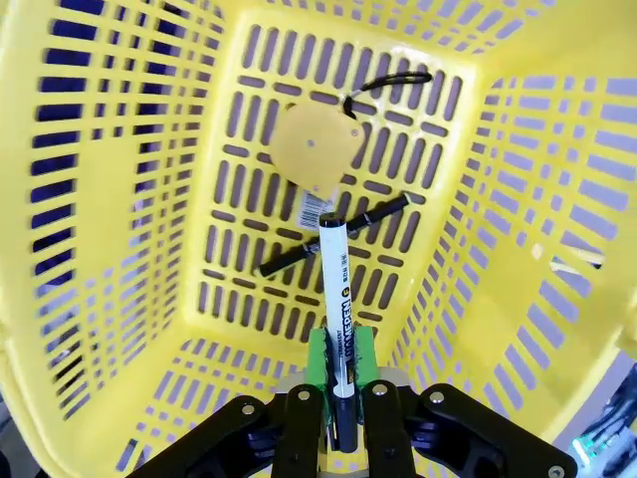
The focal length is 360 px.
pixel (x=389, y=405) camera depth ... 9.4 cm
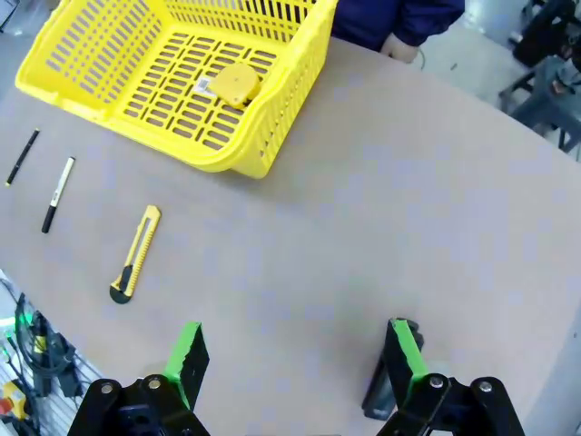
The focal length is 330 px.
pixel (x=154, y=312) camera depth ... 40.6 cm
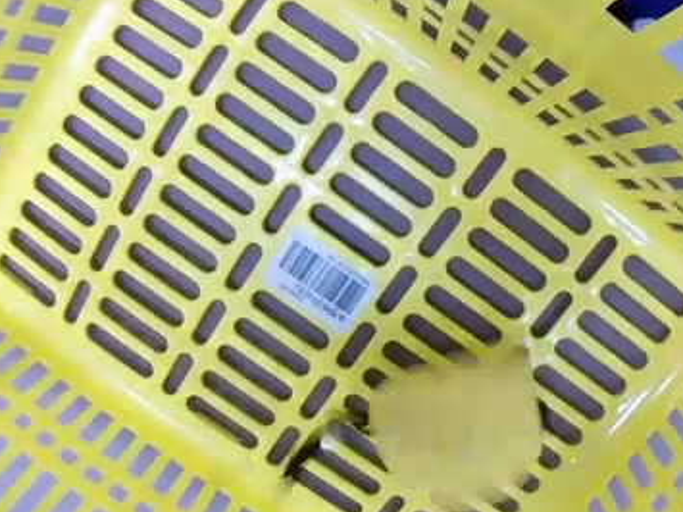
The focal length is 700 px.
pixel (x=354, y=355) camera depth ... 27.4 cm
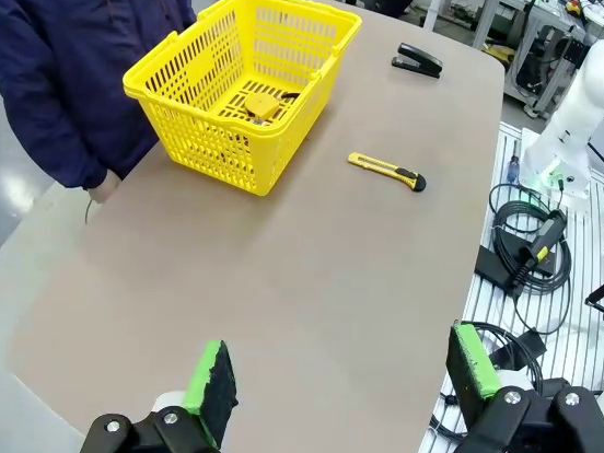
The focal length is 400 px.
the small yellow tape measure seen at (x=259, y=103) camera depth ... 72.1 cm
